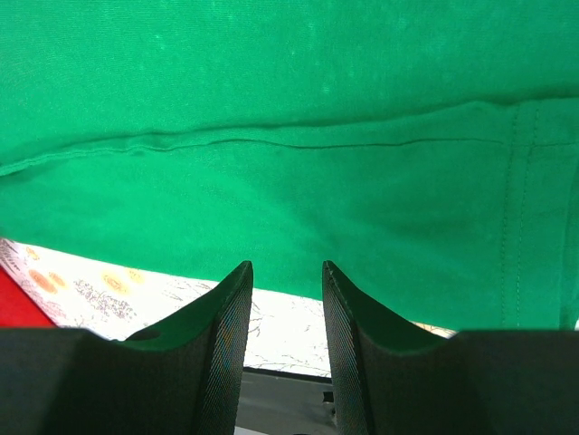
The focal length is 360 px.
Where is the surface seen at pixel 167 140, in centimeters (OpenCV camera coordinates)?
(-6.5, -4.3, 19.0)

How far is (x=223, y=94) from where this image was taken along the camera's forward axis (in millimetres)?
162

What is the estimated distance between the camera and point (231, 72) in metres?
0.154

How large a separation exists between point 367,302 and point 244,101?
107mm

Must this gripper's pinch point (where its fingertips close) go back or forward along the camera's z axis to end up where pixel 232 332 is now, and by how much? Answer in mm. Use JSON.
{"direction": "back", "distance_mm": 53}

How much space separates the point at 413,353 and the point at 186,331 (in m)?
0.051

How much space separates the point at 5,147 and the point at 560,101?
0.334m

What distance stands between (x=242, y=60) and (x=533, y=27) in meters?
0.102

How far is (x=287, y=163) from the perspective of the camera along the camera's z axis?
170 millimetres

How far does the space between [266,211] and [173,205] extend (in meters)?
0.066

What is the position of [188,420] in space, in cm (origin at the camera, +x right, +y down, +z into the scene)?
(-1.9, 3.7, 6.5)

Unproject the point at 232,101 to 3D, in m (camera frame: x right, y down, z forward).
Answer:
(-0.026, -0.055, 0.162)

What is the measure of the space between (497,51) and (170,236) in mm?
206

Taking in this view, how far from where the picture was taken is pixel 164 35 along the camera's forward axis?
0.511ft

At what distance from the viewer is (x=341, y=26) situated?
0.126m

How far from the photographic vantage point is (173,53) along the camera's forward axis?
0.159m

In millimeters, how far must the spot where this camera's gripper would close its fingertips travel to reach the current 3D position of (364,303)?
56

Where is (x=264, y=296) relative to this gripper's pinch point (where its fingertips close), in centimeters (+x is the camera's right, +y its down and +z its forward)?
(-1.6, 3.3, 9.8)

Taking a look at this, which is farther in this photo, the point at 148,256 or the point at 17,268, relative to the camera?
the point at 17,268

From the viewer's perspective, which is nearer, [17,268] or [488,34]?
[488,34]

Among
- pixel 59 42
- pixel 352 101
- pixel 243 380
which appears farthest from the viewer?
pixel 243 380

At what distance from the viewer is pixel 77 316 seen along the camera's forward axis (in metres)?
0.436

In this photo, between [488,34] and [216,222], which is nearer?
[488,34]

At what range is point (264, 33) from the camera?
138 mm

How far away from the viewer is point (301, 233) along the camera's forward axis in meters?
0.195

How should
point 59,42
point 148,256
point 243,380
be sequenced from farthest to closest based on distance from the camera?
point 243,380 > point 148,256 > point 59,42

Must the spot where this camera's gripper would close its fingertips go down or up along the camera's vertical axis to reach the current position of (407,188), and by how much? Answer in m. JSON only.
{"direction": "up", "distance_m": 0.033}
